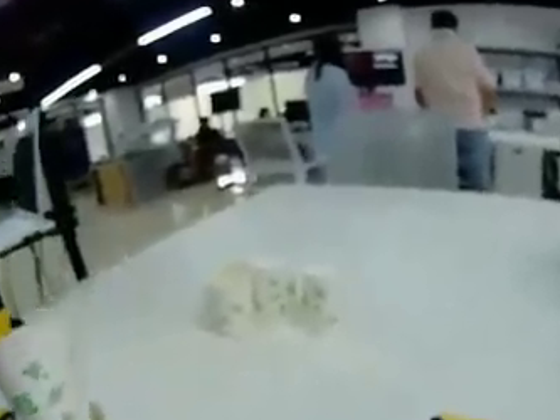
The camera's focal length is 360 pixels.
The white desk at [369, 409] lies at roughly 12 inches from the camera.
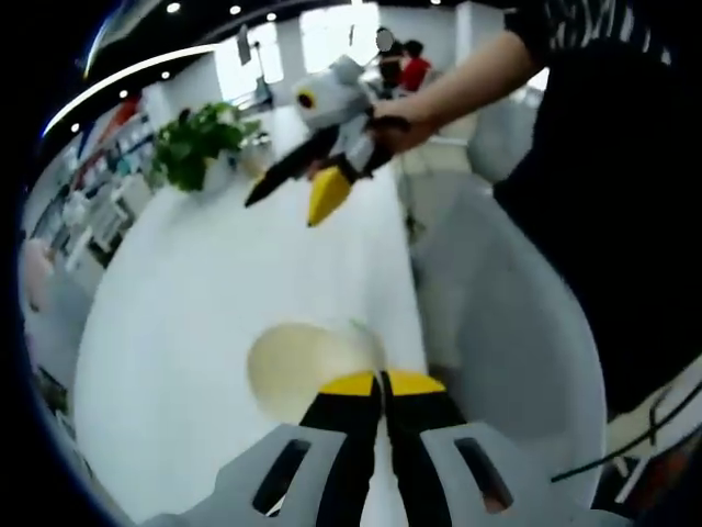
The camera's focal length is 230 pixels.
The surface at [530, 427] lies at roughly 6 inches from the camera.
